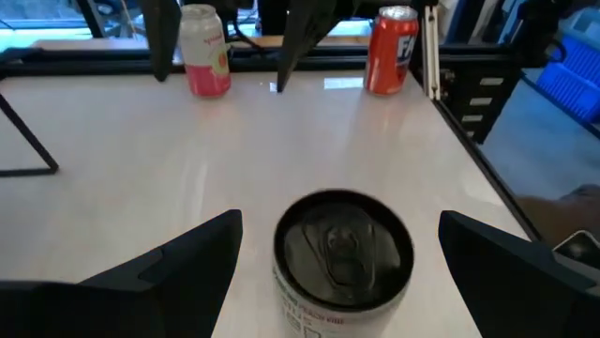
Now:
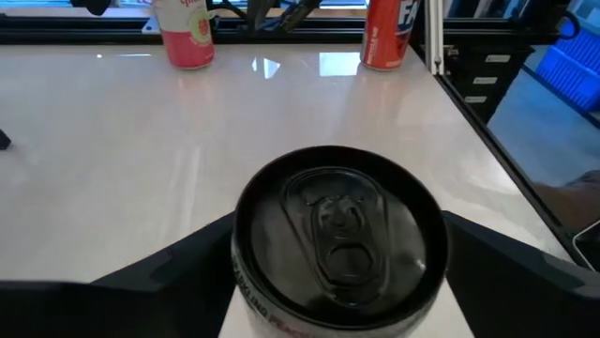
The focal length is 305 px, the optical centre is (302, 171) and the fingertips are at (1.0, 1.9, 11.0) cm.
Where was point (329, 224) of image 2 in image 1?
[335, 245]
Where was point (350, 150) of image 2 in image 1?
[351, 193]
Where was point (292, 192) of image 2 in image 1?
[310, 222]
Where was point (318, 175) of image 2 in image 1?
[328, 210]
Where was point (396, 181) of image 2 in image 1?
[382, 216]
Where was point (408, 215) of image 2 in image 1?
[390, 239]
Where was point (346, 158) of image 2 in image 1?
[348, 197]
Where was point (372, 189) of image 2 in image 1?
[365, 220]
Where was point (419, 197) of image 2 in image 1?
[397, 228]
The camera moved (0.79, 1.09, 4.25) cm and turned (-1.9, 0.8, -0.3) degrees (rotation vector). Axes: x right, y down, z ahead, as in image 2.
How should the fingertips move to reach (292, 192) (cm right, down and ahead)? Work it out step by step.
In image 1: (310, 222)
Lens distortion: small, but the shift is too small to rely on once the turn is undone
Depth ≈ 9.2 cm
Right of the camera = (x - centre x) * depth / focal length = (292 - 302) * 9.2 / 305 = -0.3 cm
Down from the camera = (y - centre y) * depth / focal length = (192 - 171) * 9.2 / 305 = 0.6 cm
Offset = (right, down, depth) - fingertips = (-0.3, 0.6, 9.2) - (1.0, 1.9, 11.0) = (-1.3, -1.3, -1.8) cm
Between the fingers? no
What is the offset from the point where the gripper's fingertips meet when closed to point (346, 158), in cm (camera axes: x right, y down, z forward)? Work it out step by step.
In image 1: (348, 197)
Lens distortion: small
Without the rotation = (348, 197) rotated by (1.9, -0.8, 0.3) degrees = (343, 187)
Parallax in y = 187 - 158 = 29 px
Pixels from centre = 187 - 171 = 16 px
Depth = (focal length * move down - pixels from centre * move ahead) / parallax = (305 * 1.09 - 16 * 4.25) / 29 = (332.45 - 68) / 29 = 264.45 / 29 = 9.1 cm
Right of the camera = (x - centre x) * depth / focal length = (346 - 302) * 9.1 / 305 = 1.3 cm
Down from the camera = (y - centre y) * depth / focal length = (158 - 171) * 9.1 / 305 = -0.4 cm
Offset = (right, down, depth) - fingertips = (1.3, -0.4, 9.1) - (1.0, 1.9, 11.0) = (0.3, -2.3, -1.9) cm
Between the fingers? no
